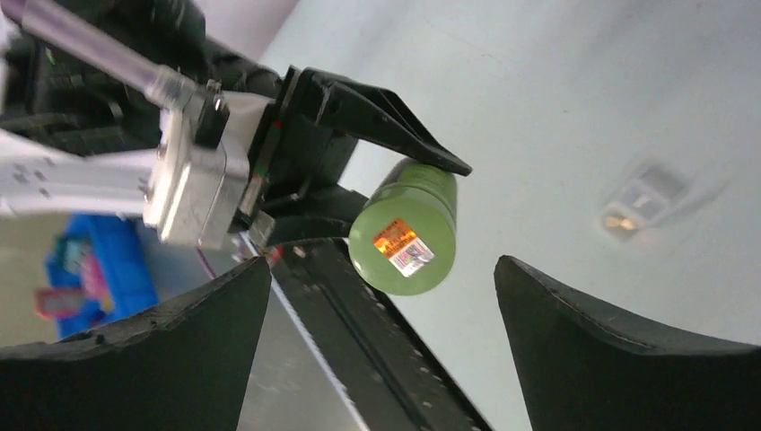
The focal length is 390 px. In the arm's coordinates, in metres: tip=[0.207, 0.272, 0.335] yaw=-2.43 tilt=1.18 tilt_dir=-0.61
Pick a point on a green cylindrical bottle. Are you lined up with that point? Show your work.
Green cylindrical bottle: at (403, 244)
Going straight down, the gripper lands at: (416, 267)
Offset right in the picture ≈ -0.004 m
Offset up in the picture ≈ 0.010 m
Picture right, in the arm's axes = (cos(yaw), sin(yaw)) = (cos(-2.43), sin(-2.43)) = (-0.757, -0.653)
Picture up, in the arm's axes = (-sin(yaw), cos(yaw)) = (0.653, -0.757)
Move = offset right · picture right + offset up · picture up = -0.004 · (-0.757, -0.653) + 0.010 · (0.653, -0.757) = (0.010, -0.005) m
New position = tip + move = (0.207, 0.272) + (0.010, -0.005) = (0.217, 0.267) m
Length of the move = √(0.010² + (-0.005)²) = 0.011 m
Lined up (within 0.02 m)? 0.011 < 0.02, so yes
